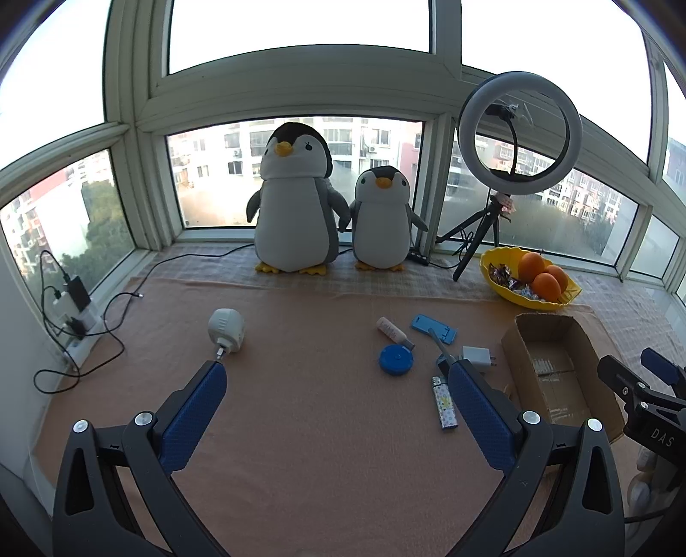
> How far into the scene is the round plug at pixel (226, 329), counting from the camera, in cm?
34.5 cm or so.
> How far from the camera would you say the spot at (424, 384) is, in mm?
Roughly 335 mm.
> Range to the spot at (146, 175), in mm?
It's roughly 490 mm from the lens.
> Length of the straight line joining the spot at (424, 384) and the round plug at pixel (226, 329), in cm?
28.7 cm
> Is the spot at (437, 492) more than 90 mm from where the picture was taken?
yep
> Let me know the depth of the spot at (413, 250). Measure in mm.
604 mm or so.
